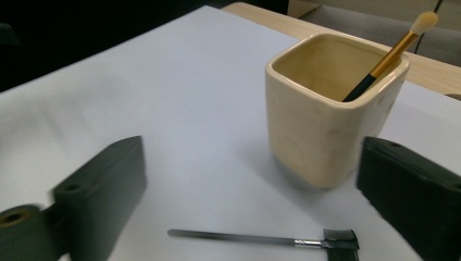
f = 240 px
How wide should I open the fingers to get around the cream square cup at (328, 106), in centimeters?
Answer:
around 10.5 cm
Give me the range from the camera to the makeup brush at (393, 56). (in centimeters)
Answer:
around 16.7 cm
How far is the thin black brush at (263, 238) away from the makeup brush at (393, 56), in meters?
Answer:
around 0.174 m
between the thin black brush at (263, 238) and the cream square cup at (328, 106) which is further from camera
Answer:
the thin black brush
